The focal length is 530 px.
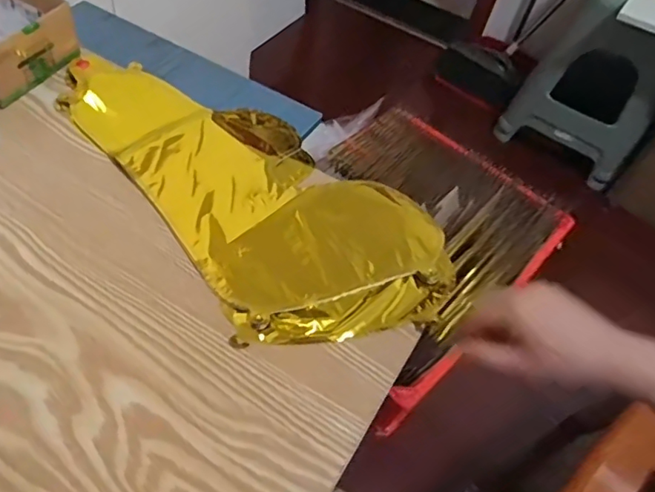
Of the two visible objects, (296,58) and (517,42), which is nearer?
(517,42)

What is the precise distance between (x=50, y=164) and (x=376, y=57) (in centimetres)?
177.6

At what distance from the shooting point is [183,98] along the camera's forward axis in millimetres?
570

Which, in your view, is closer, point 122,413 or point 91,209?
point 122,413

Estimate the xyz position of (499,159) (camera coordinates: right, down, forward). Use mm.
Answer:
(597, -312, 1963)

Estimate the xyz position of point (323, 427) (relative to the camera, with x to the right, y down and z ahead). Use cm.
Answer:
(-0.5, 12.7, 38.9)

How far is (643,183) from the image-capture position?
1721mm

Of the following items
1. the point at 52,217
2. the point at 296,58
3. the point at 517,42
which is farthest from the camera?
the point at 296,58

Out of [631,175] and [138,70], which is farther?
[631,175]

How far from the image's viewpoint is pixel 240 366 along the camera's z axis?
0.404 m

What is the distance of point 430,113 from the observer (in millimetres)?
2055

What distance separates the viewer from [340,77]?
2215 mm

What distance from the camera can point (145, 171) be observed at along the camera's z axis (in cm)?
49.3

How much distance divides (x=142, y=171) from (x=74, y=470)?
0.875 ft

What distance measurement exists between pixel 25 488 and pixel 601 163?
5.849 ft

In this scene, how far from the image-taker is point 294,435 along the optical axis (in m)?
0.382

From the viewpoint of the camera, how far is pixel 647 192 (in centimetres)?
172.9

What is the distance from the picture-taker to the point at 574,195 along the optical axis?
6.118 ft

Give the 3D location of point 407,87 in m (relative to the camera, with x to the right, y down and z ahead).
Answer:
(0.303, -0.616, 2.073)

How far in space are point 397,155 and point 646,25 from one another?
0.860m

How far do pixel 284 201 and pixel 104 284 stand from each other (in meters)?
0.180

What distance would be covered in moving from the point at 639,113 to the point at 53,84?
1542 millimetres

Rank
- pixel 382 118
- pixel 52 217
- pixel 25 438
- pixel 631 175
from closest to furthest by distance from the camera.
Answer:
pixel 25 438 → pixel 52 217 → pixel 382 118 → pixel 631 175
